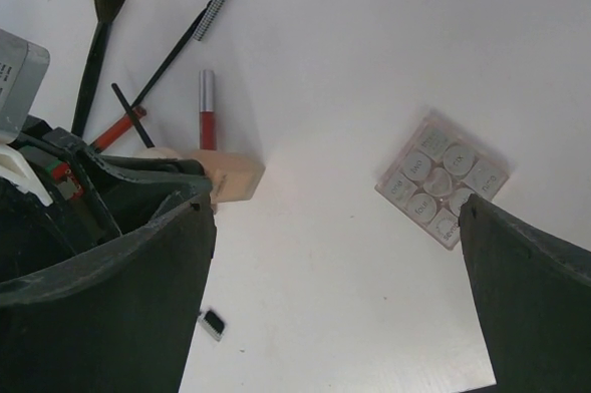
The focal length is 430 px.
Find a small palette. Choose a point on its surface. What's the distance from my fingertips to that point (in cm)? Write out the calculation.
Where the fingertips would meet: at (337, 201), depth ≈ 14.9 cm
Small palette: at (442, 171), depth ≈ 29.9 cm
Forward = object depth - fingertip depth = 29.9 - 14.9 = 15.0 cm
Right of the fingertips ≈ 7.1 cm
Down from the fingertips ≈ -0.4 cm
Total distance = √(forward² + right² + down²) = √(15.0² + 7.1² + (-0.4)²) = 16.6 cm
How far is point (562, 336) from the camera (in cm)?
8.1
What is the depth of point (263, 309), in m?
0.36
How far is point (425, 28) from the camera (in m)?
0.32
